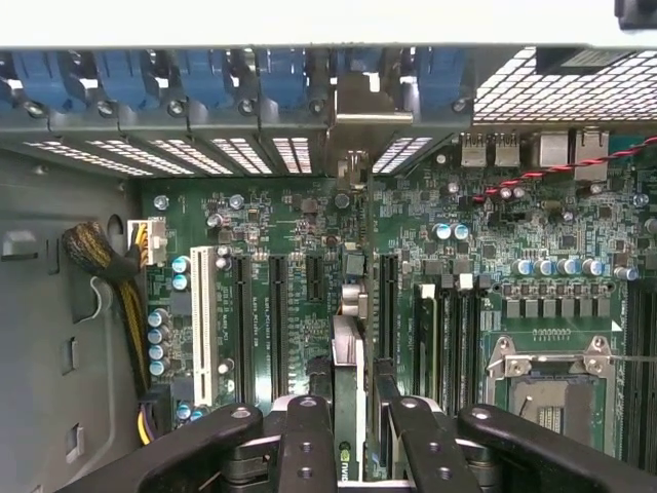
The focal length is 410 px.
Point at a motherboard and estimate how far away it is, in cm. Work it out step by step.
Pixel: (491, 298)
Edges: (150, 332), (630, 293)
Size in the image = √((630 - 150)² + (332 - 293)²) = 482 px
Real size ≈ 27.4 cm
Depth = focal length · real size / size in the image = 410 · 27.4 / 482 = 23.3 cm
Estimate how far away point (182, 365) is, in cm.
22.8
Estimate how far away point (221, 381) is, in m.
0.228
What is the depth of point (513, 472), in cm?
9.2
